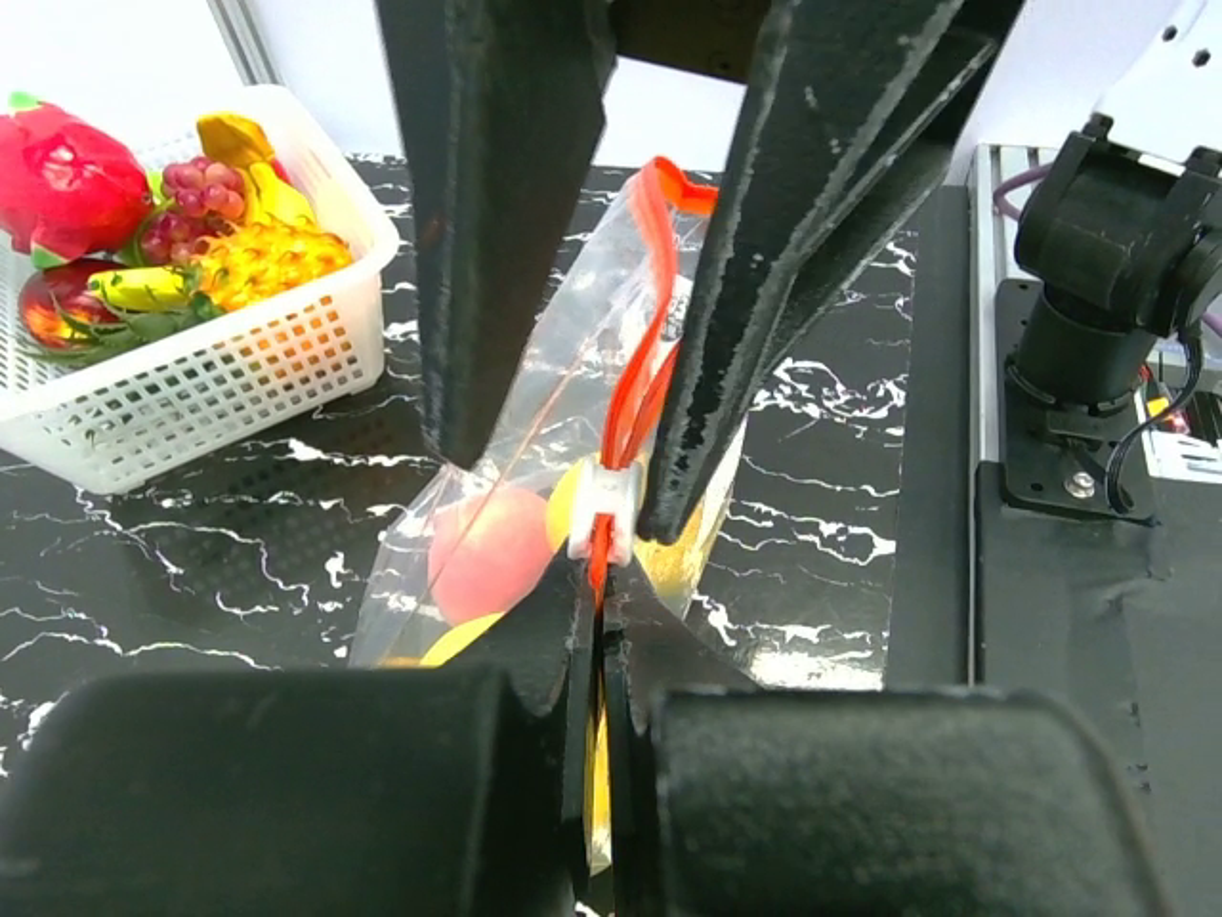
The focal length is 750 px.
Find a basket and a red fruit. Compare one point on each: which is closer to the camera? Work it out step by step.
Basket: at (107, 425), depth ≈ 40.9 cm
Red fruit: at (52, 295), depth ≈ 48.4 cm
Depths: 40.9 < 48.4
Closer to the camera: basket
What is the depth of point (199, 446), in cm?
45.7
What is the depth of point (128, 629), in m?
0.39
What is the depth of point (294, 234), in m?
0.45
